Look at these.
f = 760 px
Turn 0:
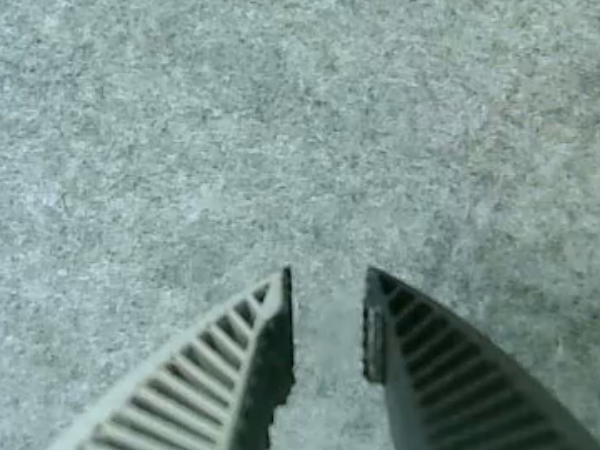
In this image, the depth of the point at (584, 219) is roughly 192 mm.
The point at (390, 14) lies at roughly 201 mm from the camera.
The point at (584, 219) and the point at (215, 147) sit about 98 mm from each other.
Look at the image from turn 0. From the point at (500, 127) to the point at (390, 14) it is 43 mm.
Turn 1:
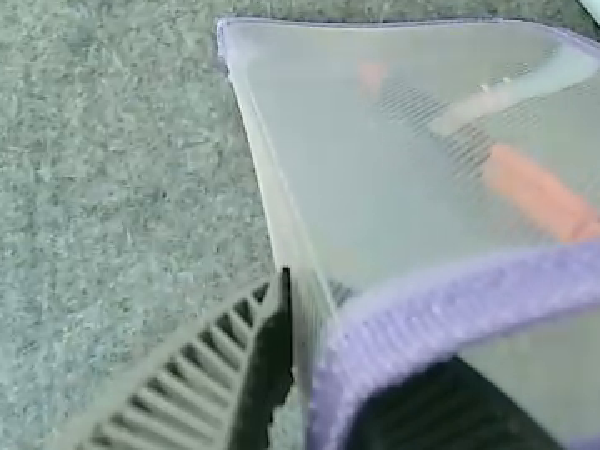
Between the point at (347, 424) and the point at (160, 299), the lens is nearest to the point at (347, 424).
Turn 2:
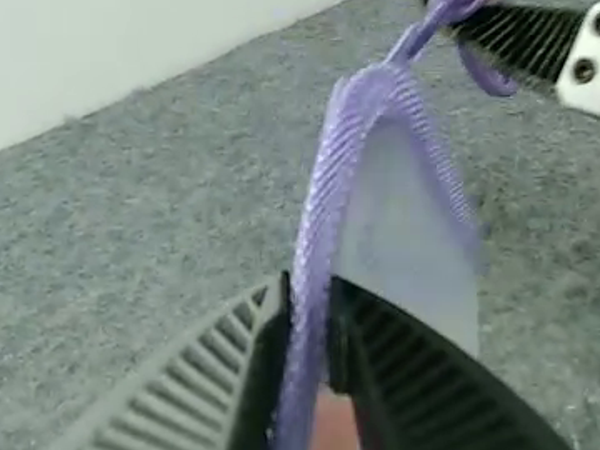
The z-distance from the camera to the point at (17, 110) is 475 mm.
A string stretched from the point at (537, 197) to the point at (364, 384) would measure 291 mm.
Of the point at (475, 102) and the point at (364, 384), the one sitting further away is the point at (475, 102).
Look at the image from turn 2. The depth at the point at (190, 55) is 514 mm.
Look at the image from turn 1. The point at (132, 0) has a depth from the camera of 246 mm.
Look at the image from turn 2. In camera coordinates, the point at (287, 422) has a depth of 120 mm.
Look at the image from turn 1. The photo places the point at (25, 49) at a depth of 247 mm.
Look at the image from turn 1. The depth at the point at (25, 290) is 247 mm.
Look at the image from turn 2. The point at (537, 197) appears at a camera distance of 374 mm.
